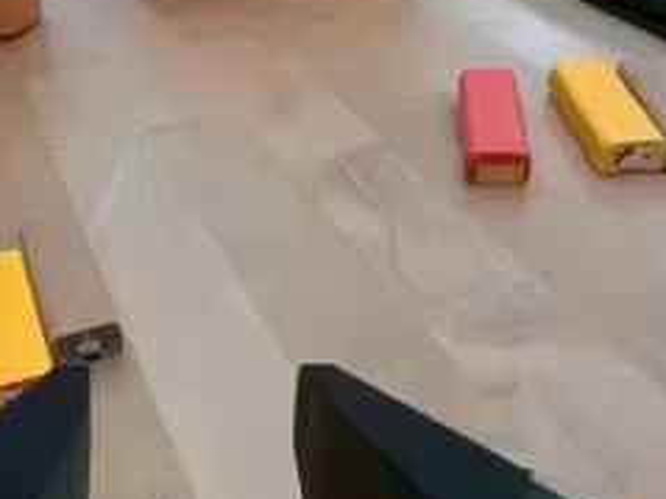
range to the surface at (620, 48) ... 47.9 centimetres
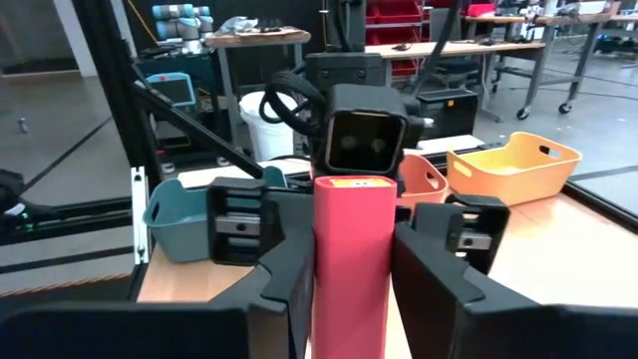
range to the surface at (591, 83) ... 435.7 centimetres
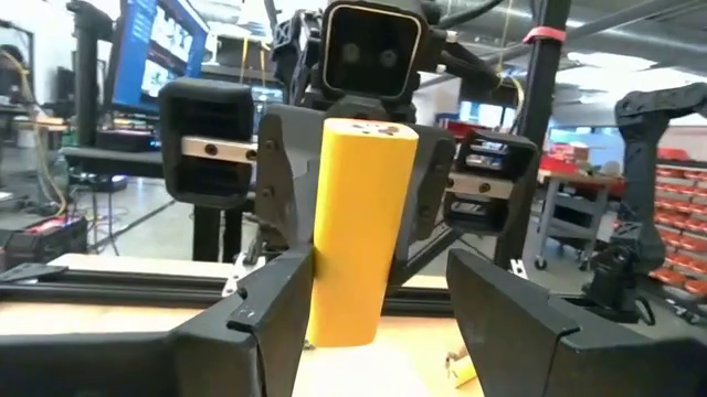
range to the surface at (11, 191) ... 332.3 centimetres
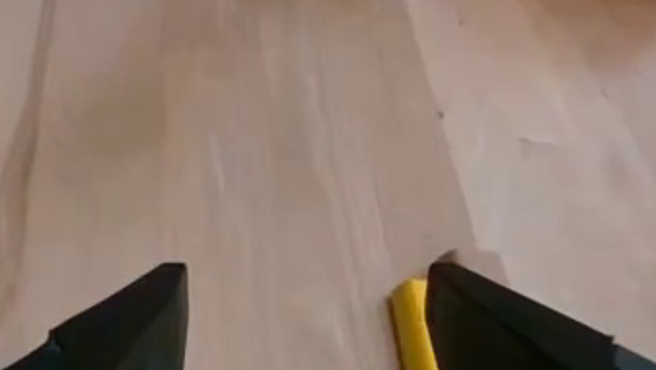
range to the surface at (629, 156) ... 37.8 centimetres
